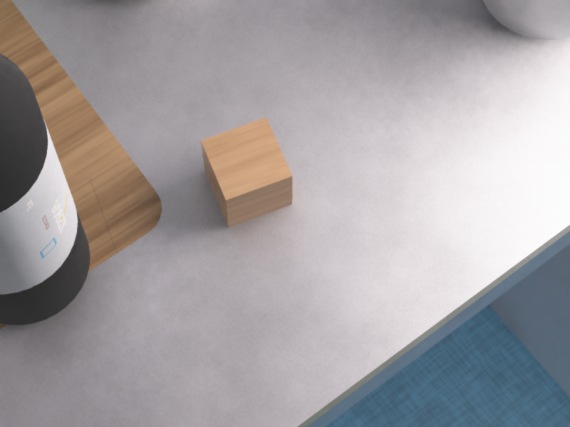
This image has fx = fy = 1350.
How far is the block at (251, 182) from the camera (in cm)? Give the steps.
True size ≈ 4.2 cm
Edges: (232, 129), (263, 214)
Size in pixels = sqrt((263 - 232)^2 + (214 - 129)^2) = 90 px
Depth = focal length * true size / size in pixels = 1350 * 4.2 / 90 = 63.0 cm
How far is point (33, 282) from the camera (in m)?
0.546
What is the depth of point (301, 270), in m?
0.595
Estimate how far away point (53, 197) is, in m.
0.510
